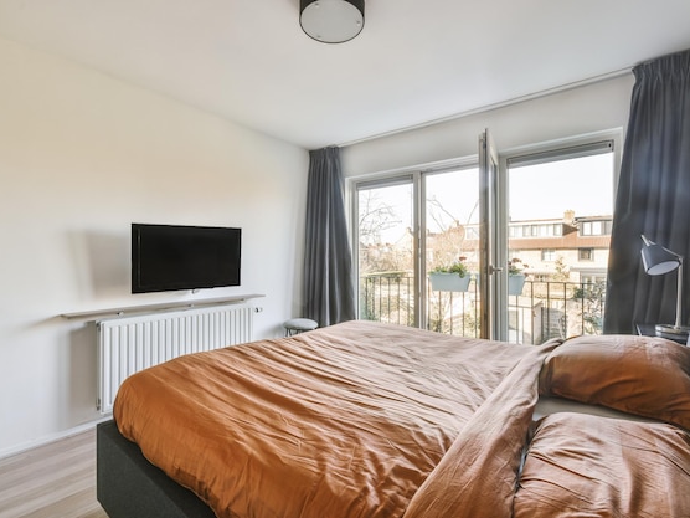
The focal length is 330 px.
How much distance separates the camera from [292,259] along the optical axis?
389cm

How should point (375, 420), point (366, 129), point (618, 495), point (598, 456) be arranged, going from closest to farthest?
point (618, 495)
point (598, 456)
point (375, 420)
point (366, 129)

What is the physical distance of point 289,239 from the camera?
3.86 metres

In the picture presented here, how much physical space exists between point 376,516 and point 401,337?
1454 millimetres

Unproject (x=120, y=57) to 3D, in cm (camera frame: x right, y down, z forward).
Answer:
(-152, -136, 220)

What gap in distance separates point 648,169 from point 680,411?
1.82 metres

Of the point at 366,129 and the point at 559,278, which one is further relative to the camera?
the point at 366,129

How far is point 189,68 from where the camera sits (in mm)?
2327

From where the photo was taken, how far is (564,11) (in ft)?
6.01

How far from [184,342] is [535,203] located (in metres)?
3.25

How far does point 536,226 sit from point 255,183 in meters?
2.72

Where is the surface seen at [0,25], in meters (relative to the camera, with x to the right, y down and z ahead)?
(-2.02, -1.37, 1.88)

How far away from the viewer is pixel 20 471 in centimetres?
188

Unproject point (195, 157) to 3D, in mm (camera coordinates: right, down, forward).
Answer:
(-1360, -921, 2964)

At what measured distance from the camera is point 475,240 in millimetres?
3273

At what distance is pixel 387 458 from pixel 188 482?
0.62 metres

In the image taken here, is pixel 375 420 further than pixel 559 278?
No

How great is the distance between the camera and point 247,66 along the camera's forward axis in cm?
229

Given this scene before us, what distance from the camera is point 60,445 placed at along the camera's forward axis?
2.15 meters

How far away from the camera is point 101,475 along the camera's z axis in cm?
144

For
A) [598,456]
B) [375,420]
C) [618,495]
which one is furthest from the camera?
[375,420]

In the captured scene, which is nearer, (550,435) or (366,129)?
(550,435)

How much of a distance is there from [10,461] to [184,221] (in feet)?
6.30
